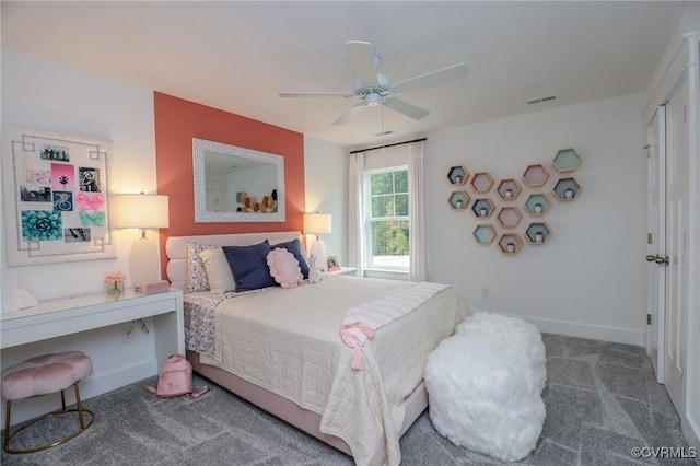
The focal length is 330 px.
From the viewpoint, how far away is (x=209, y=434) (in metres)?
2.04

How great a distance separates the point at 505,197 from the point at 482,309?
1.43m

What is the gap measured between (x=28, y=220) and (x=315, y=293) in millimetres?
2106

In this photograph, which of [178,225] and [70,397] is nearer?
[70,397]

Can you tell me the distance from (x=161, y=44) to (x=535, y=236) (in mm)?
3969

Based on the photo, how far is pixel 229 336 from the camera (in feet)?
7.86

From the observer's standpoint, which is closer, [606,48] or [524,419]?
[524,419]

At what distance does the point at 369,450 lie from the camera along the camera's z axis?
5.33 ft

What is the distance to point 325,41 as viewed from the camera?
2.19 meters

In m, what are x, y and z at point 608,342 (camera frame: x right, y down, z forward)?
(2.65, 1.13, 3.35)

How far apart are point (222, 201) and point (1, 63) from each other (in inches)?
71.6

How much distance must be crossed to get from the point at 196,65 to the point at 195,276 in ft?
5.74

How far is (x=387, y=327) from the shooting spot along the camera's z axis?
197 cm

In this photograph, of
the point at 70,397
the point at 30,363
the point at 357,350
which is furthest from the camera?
the point at 70,397

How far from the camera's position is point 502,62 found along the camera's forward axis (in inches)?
101

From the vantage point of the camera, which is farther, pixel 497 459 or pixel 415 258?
pixel 415 258

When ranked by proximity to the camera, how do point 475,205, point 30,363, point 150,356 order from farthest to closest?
1. point 475,205
2. point 150,356
3. point 30,363

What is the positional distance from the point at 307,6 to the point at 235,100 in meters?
1.64

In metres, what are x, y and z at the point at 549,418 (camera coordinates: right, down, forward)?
(1.29, 1.20, 2.12)

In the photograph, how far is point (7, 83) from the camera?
2.22 meters

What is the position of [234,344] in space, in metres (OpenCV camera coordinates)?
(-0.83, 0.80, 2.35)

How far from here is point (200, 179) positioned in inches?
130

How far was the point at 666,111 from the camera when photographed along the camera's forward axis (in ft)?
8.25
